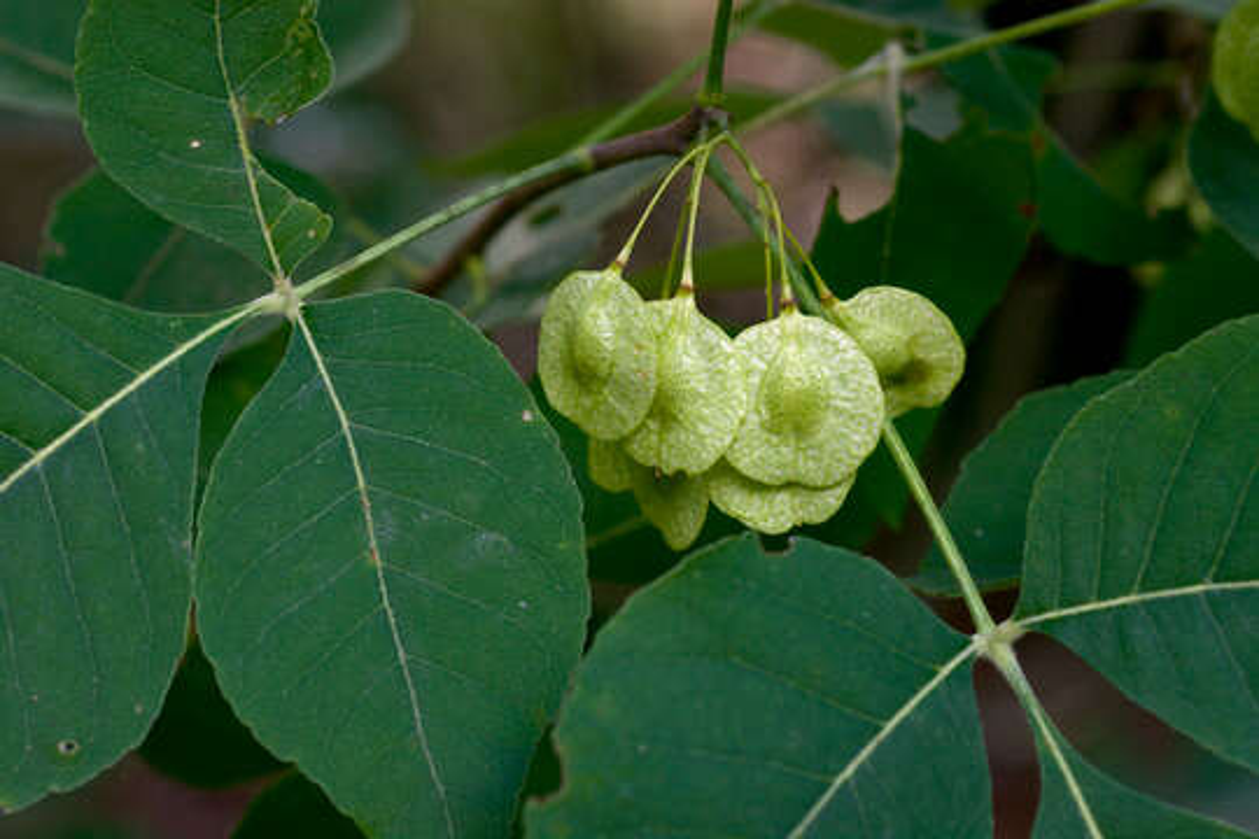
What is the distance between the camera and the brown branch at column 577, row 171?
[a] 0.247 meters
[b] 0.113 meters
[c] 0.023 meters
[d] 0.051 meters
a
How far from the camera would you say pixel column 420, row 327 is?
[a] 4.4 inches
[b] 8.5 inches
b
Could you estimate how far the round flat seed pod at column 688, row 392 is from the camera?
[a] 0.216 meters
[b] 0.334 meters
a
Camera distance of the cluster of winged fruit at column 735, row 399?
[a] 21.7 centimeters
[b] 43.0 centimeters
a
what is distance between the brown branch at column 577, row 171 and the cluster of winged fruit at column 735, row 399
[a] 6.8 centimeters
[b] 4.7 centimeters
b
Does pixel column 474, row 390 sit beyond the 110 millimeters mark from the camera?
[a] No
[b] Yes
b
